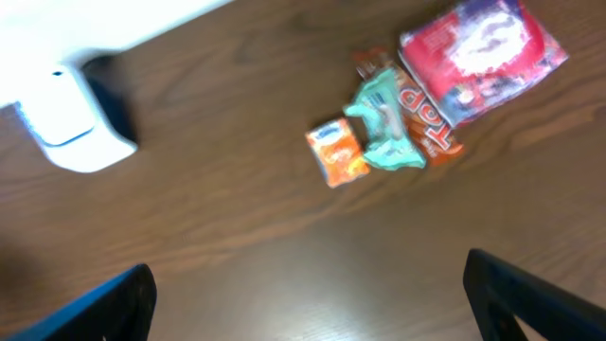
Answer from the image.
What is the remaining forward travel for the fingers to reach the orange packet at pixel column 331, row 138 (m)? 0.285 m.
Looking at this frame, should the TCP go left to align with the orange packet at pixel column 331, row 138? No.
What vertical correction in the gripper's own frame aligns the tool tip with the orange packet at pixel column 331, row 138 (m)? Down: 0.051 m.
